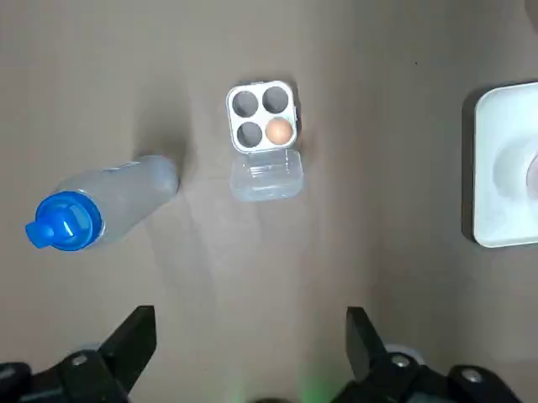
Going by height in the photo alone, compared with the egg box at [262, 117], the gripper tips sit lower.
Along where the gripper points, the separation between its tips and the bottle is 187 millimeters.
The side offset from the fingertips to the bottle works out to 174 millimeters left.
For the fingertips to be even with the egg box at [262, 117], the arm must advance 369 millimeters.
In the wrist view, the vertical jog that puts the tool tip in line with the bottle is 26 millimeters up.
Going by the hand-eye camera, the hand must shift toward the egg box up.
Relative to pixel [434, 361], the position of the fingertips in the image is higher.
